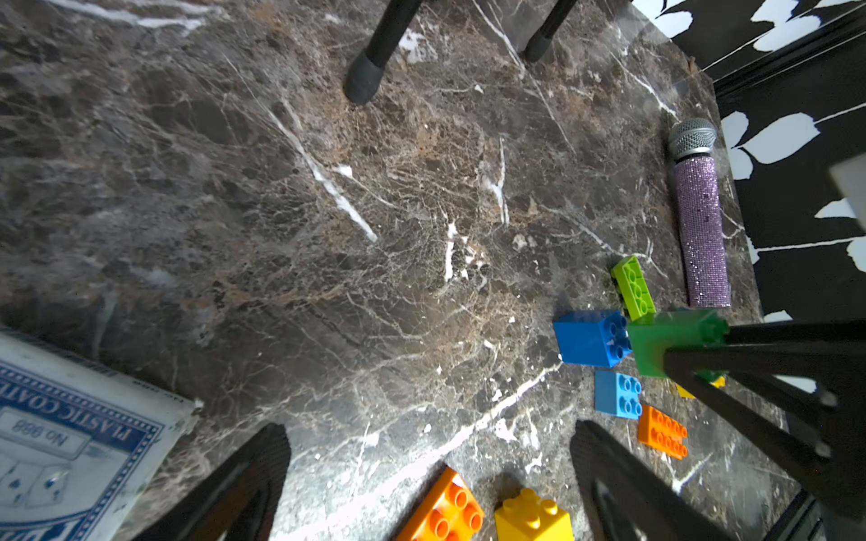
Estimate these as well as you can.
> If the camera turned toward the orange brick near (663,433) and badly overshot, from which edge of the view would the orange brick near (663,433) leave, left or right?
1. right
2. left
2.
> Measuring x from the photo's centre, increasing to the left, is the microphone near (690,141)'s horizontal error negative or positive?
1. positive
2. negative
2.
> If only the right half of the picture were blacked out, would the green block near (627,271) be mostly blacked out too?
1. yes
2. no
1.
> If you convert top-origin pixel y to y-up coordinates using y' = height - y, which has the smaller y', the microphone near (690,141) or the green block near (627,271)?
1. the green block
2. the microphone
1.
